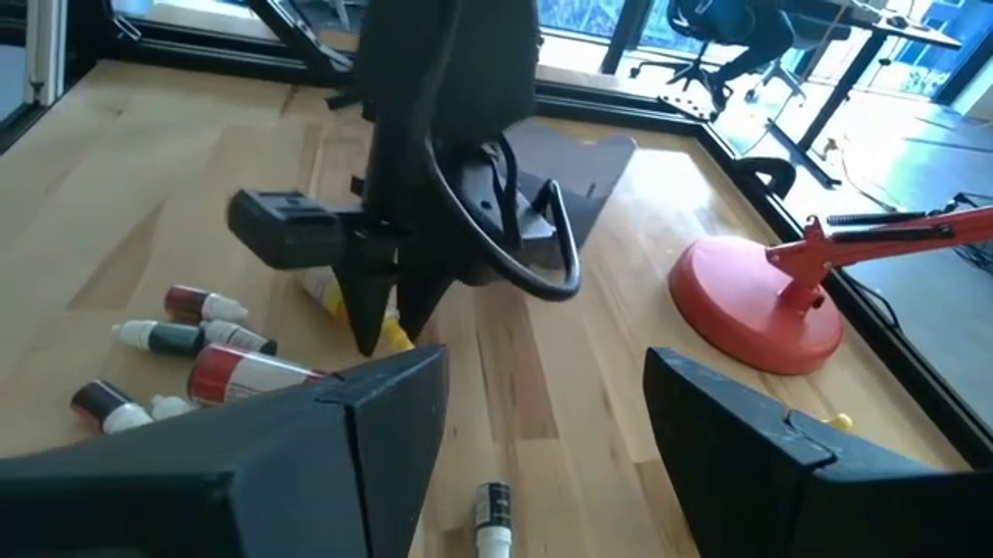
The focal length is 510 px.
**Does the end effector need a leftward or rightward shift to align with the yellow bottle at <318, 281>? Use a full sentence.**
To line up with the yellow bottle at <318, 281>, the gripper must shift left.

**Tell me how much farther the gripper must advance to line up with the yellow bottle at <318, 281>. Use a full sentence.**
The axial distance from the jaws to the yellow bottle at <318, 281> is 8.7 in.

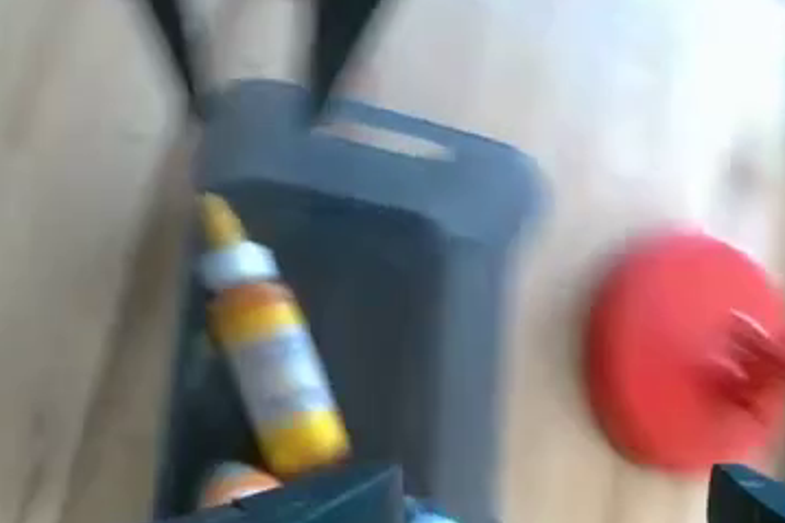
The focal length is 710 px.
**Does the end effector need a leftward or rightward shift to align with the yellow bottle at <254, 314>? Use a full sentence.**
To line up with the yellow bottle at <254, 314>, the gripper must shift left.

**Tell me how much farther the gripper must advance to line up with the yellow bottle at <254, 314>. Use a full sentence.**
The axial distance from the jaws to the yellow bottle at <254, 314> is 7.3 in.

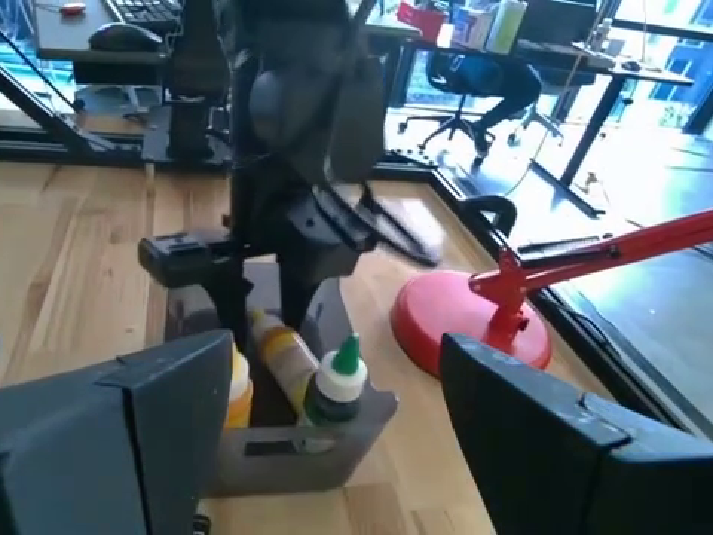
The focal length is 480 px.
**Does the end effector need a leftward or rightward shift to align with the yellow bottle at <285, 355>? Use a full sentence.**
To line up with the yellow bottle at <285, 355>, the gripper must shift left.

**Tell me how much farther the gripper must advance to line up with the yellow bottle at <285, 355>. Use a full sentence.**
The axial distance from the jaws to the yellow bottle at <285, 355> is 7.0 in.

